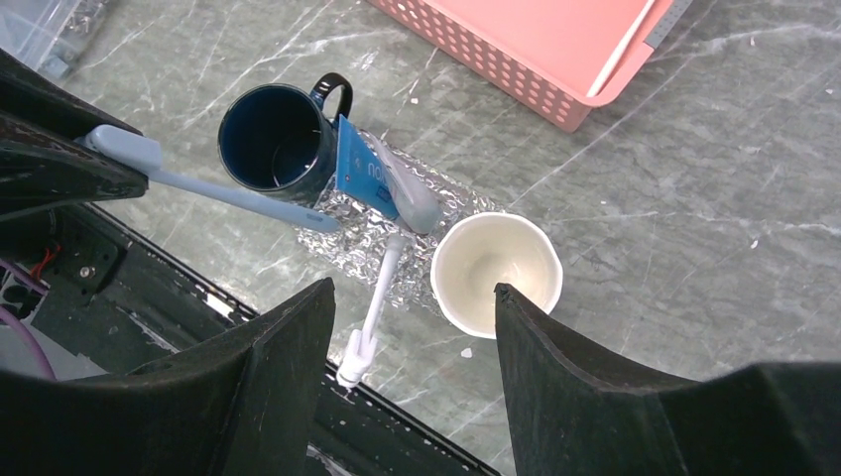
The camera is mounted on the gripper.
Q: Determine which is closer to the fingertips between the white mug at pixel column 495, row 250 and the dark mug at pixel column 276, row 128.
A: The white mug.
